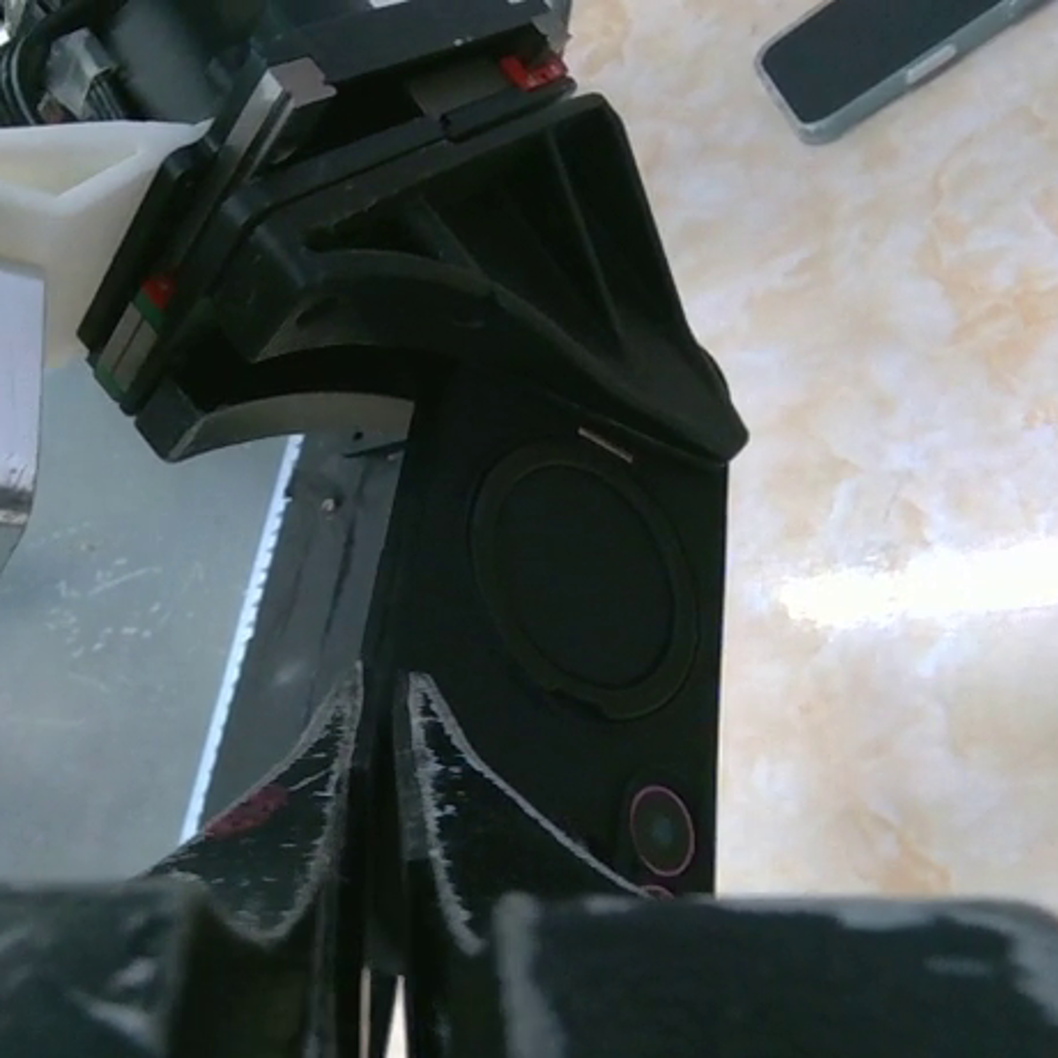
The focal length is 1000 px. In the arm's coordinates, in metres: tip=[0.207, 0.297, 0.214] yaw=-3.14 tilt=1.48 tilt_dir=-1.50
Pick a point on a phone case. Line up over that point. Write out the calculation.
Phone case: at (819, 132)
Spot straight below the gripper: (805, 945)
Gap right in the image ~ 0.077 m
Gap up in the image ~ 0.317 m
Image right, in the arm's axes = (cos(yaw), sin(yaw)) = (cos(-3.14), sin(-3.14)) = (-1.000, -0.002)
Image up, in the arm's axes = (-sin(yaw), cos(yaw)) = (0.002, -1.000)
Move = gap right * image right + gap up * image up = 0.077 * (-1.000, -0.002) + 0.317 * (0.002, -1.000) = (-0.076, -0.317) m
Goal = tip + move = (0.207, 0.297) + (-0.076, -0.317) = (0.131, -0.020) m
Distance to move = sqrt((-0.076)**2 + (-0.317)**2) = 0.326 m
Lined up before moving (within 0.02 m)? 0.326 >= 0.02, so no
